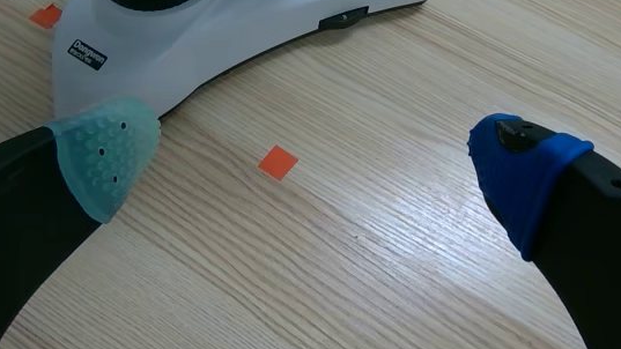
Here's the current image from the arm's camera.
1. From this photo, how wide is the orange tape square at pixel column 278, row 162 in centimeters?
1.9 cm.
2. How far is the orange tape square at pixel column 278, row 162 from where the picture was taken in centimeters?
30.3 cm.
